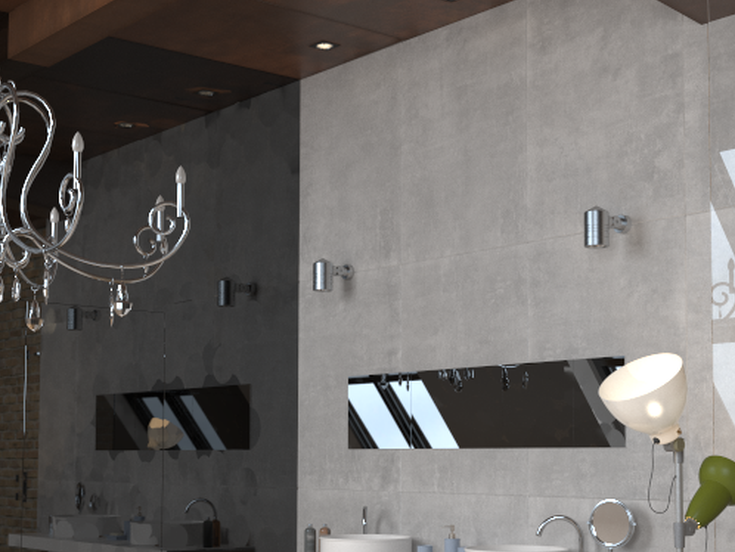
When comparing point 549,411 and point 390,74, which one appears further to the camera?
point 390,74

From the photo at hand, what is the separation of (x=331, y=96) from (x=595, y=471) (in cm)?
271

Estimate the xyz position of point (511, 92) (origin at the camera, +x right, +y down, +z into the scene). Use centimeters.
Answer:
(66, -84, 605)

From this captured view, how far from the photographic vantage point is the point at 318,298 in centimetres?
706

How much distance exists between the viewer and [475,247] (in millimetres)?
6134

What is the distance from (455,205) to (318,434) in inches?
59.9

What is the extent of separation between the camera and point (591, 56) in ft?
18.7

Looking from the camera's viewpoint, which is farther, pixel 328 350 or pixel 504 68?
pixel 328 350

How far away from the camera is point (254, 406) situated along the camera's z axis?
6939 millimetres

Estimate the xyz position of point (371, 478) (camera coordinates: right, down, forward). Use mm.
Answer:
(19, 1028, 6572)

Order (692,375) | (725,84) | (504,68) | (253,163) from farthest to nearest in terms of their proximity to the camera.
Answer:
(253,163), (504,68), (692,375), (725,84)

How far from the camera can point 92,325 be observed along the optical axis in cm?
639

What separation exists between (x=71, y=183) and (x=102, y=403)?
3.54ft

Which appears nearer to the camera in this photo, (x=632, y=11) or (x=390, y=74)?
(x=632, y=11)

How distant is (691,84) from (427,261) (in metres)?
1.66

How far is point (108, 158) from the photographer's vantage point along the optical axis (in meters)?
6.55

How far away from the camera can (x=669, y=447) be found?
153 inches

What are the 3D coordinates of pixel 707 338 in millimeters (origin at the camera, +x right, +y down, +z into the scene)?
(1321, 244, 5067)

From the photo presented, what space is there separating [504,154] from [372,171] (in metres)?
0.96

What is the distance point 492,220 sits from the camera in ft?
19.9

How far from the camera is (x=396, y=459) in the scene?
6438 millimetres

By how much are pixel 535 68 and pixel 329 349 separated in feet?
6.24

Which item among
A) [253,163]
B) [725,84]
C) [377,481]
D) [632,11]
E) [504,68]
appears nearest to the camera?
[725,84]
